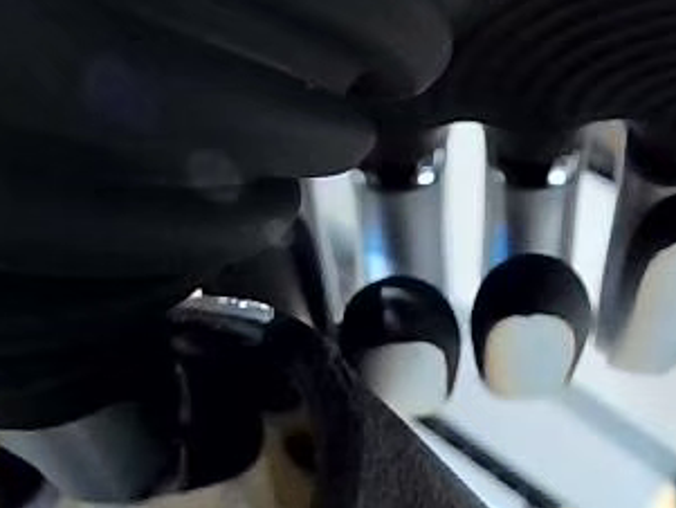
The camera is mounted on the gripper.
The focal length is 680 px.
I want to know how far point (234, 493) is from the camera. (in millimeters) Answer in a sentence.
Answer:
From where the picture was taken, point (234, 493) is about 81 millimeters away.
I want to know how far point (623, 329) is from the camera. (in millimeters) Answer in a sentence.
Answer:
From where the picture was taken, point (623, 329) is about 115 millimeters away.
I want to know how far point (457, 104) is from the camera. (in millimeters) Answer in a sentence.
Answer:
From where the picture was taken, point (457, 104) is about 85 millimeters away.
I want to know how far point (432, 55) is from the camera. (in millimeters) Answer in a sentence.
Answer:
From where the picture was taken, point (432, 55) is about 66 millimeters away.
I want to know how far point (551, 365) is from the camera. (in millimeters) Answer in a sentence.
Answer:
From where the picture was taken, point (551, 365) is about 122 millimeters away.
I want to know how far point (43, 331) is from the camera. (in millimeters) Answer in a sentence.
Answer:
From where the picture was taken, point (43, 331) is about 72 millimeters away.
